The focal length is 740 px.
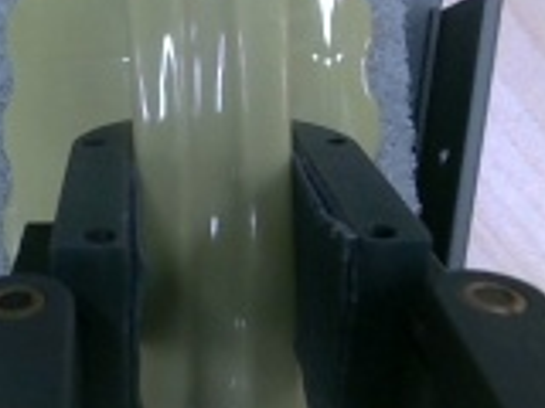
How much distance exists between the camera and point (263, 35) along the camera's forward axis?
93mm

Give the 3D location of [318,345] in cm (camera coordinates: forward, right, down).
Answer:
(8.8, 0.5, 1.6)

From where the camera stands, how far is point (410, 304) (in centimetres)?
8.1

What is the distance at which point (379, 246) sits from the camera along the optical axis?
0.078 m

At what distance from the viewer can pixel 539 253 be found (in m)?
0.186

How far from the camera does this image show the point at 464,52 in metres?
0.141

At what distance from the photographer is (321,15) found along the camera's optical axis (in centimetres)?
12.1

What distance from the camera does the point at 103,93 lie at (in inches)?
4.19

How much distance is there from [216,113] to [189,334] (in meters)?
0.027

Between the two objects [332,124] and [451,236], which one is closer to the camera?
[332,124]

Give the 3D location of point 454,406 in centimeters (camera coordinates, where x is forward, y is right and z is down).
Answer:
(7.1, 1.6, 1.8)

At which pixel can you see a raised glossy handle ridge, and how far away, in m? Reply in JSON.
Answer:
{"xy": [212, 39], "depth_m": 0.091}

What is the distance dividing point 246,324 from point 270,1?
0.041 meters

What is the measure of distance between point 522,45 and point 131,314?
133mm

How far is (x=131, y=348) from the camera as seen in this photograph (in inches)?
3.12

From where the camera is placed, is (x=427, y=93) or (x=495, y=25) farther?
(x=427, y=93)

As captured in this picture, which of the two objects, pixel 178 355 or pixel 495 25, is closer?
pixel 178 355
